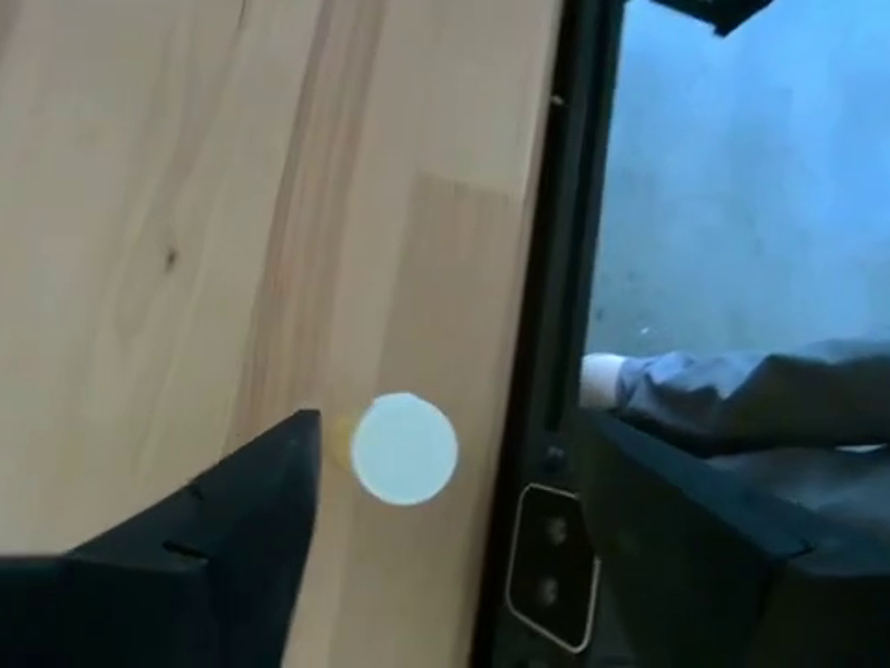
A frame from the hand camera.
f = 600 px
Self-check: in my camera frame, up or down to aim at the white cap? down
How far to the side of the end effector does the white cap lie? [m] 0.006 metres left
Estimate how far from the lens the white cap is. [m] 0.153 metres
